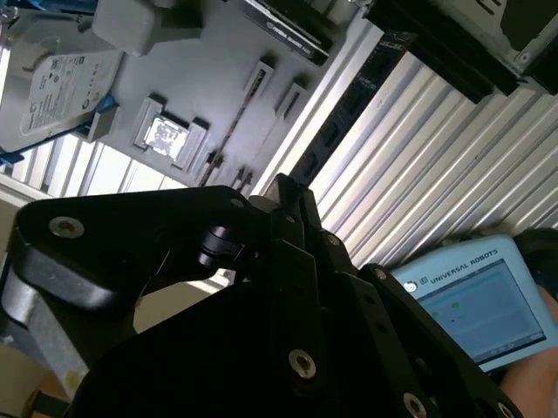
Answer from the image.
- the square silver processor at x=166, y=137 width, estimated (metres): 0.037
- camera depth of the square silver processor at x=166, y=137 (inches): 13.4
